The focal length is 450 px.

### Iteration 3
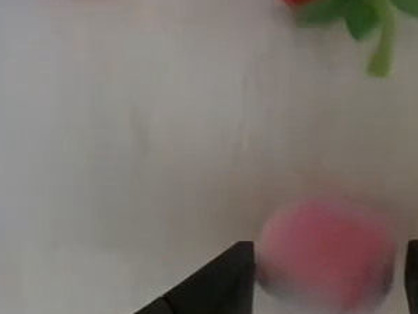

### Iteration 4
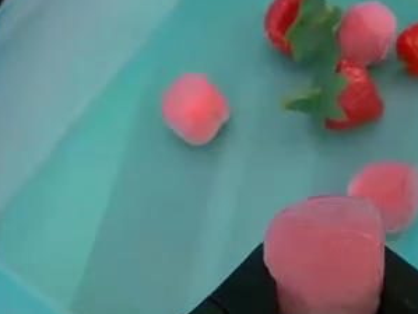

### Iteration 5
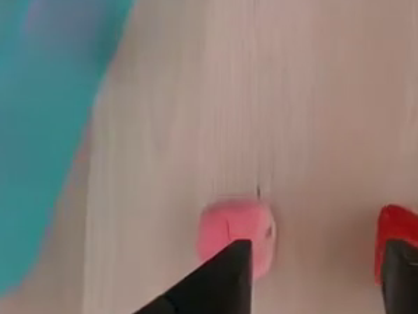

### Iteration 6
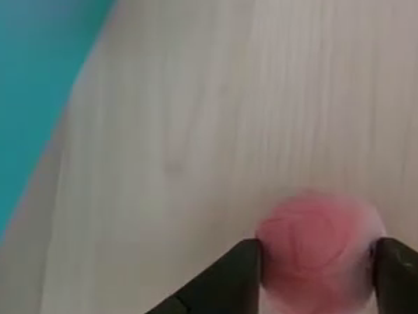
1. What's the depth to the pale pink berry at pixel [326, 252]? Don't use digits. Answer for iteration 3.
Ten centimetres
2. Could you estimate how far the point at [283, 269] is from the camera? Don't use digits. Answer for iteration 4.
Eight centimetres
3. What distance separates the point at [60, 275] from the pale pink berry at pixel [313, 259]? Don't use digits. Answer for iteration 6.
Six centimetres
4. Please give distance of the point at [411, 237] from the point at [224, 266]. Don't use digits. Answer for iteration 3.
Five centimetres
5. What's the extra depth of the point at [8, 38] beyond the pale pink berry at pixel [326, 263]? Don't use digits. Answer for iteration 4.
Nineteen centimetres
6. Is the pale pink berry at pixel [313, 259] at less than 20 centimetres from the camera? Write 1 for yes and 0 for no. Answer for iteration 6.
1
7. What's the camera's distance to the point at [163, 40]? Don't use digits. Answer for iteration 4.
Twenty-six centimetres
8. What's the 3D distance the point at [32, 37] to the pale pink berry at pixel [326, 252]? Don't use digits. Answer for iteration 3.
Ten centimetres
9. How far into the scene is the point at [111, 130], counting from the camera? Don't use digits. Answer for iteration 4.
Twenty-four centimetres
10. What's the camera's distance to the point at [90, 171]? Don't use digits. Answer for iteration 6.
Twelve centimetres
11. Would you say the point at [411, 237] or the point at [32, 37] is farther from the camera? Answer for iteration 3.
The point at [32, 37]
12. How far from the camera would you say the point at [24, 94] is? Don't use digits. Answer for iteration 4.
Twenty-six centimetres
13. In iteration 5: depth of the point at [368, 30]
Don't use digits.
Eighteen centimetres
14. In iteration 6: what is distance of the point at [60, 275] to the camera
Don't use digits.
Twelve centimetres
